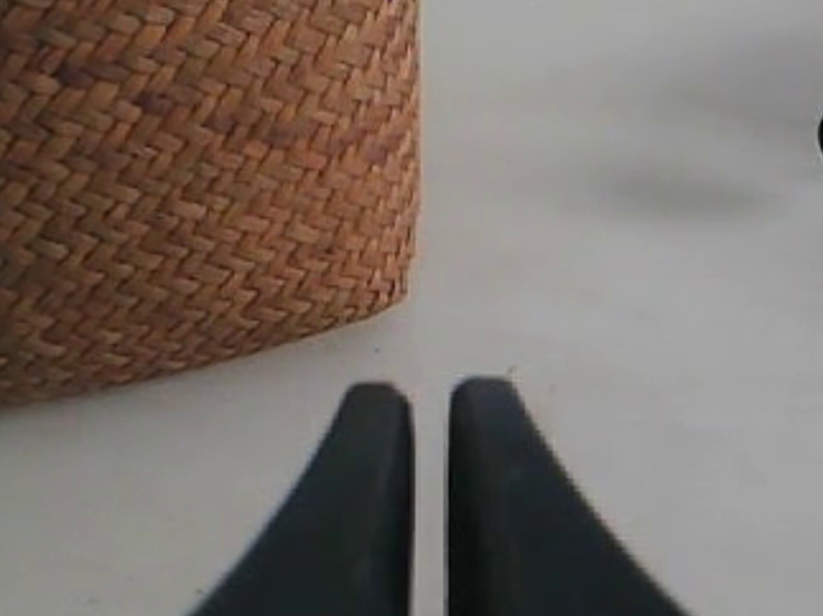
Query: Robot, how far forward along the approach axis is the basket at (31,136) from your fingertips in millimeters? Just the number.
Result: 161
Query: Sideways move to line up with the basket, please. (in millimeters) Just the number. Positive means right.
Result: -89
